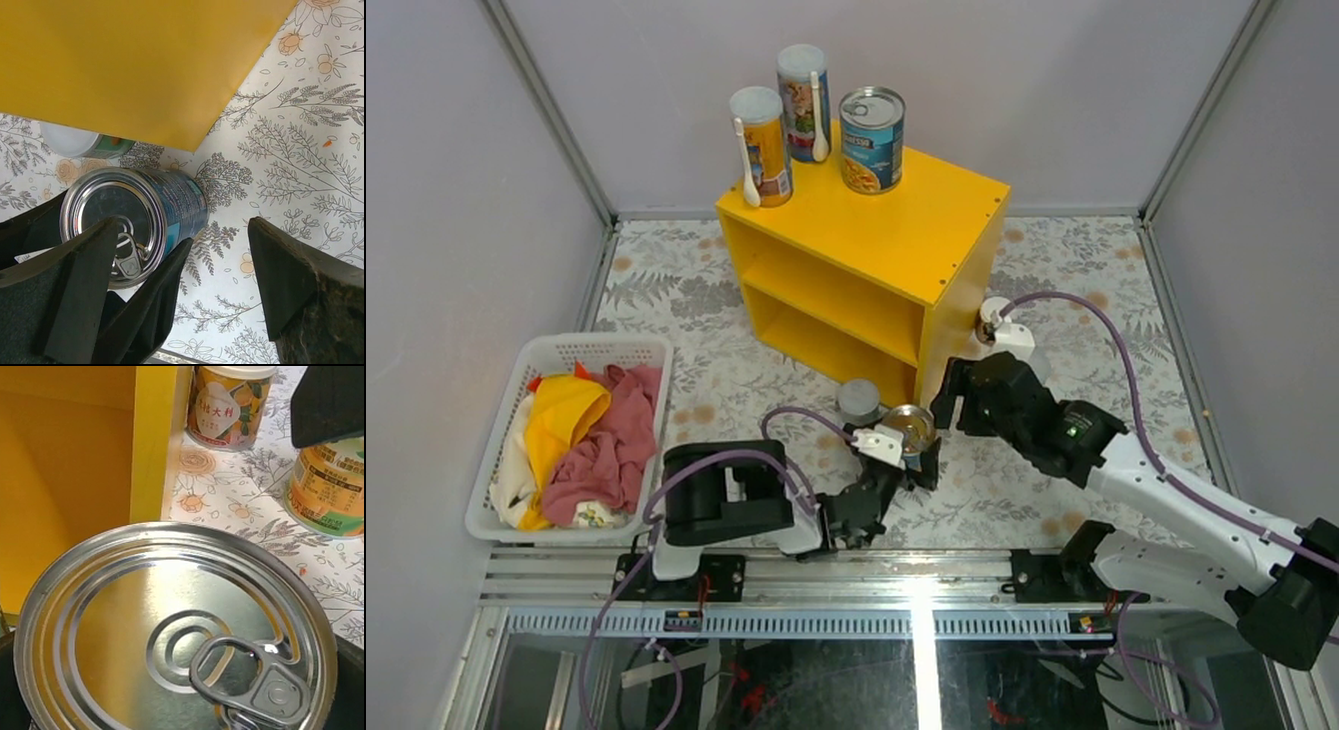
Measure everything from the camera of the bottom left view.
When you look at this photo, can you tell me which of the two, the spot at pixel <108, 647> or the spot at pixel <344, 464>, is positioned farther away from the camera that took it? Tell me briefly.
That's the spot at pixel <344, 464>.

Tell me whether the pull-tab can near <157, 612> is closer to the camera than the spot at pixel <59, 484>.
yep

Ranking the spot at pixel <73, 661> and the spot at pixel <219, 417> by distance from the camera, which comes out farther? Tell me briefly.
The spot at pixel <219, 417>.

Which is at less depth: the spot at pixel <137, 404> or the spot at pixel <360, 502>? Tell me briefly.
The closer one is the spot at pixel <137, 404>.

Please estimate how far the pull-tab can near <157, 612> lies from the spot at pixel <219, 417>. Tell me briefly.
27.5 centimeters

